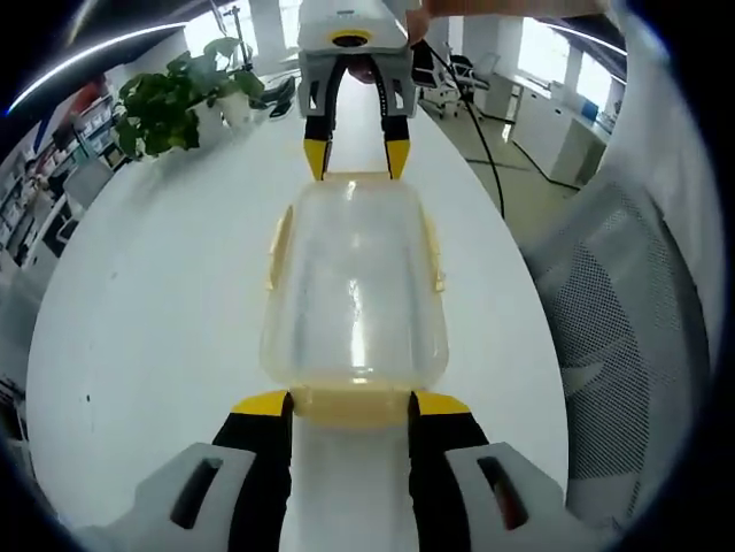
the point at (x=489, y=382)-to-point at (x=423, y=197) depth gap - 126 millimetres
camera distance difference the point at (x=217, y=349) vs the point at (x=383, y=115) - 33 millimetres
camera range to the point at (x=208, y=316) - 221 millimetres
sensor-to-point at (x=441, y=383) distance - 182 millimetres
line length the point at (x=441, y=383) to the point at (x=383, y=115) - 228 millimetres
range to the point at (x=374, y=166) - 347 millimetres
